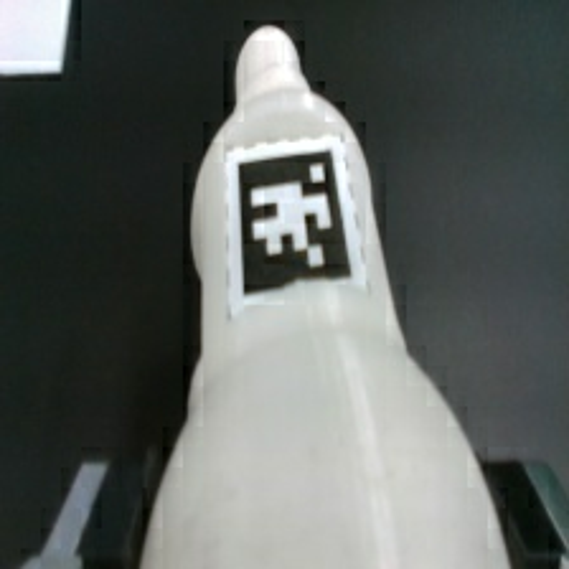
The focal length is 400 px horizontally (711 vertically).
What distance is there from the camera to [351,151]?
80 mm

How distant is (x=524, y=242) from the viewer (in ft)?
0.438

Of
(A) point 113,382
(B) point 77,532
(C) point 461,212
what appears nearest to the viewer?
(B) point 77,532

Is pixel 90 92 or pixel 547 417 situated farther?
pixel 90 92

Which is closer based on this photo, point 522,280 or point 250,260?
point 250,260

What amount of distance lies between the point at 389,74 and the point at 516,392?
0.076 meters

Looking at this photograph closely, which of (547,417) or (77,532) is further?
(547,417)

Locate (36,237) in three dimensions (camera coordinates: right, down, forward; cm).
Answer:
(-7.7, -0.7, 12.3)

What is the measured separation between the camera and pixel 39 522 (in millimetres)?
100

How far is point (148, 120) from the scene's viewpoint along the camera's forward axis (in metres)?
0.139

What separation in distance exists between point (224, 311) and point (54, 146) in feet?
0.334

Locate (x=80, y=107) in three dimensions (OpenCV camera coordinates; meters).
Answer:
(-0.072, -0.033, 0.139)

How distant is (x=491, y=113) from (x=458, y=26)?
0.087 ft

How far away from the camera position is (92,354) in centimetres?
11.4

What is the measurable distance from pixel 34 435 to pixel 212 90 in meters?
0.083

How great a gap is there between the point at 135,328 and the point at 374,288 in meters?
0.079

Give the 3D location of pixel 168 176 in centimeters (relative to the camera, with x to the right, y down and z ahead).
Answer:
(-3.9, -1.9, 13.3)

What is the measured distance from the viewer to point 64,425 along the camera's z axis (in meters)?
0.108

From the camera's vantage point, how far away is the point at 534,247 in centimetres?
13.3

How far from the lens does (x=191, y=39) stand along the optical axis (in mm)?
151

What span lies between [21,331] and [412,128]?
5.13 inches

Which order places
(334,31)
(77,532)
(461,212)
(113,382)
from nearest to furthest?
(77,532) < (113,382) < (461,212) < (334,31)

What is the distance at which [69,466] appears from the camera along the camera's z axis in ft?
0.343
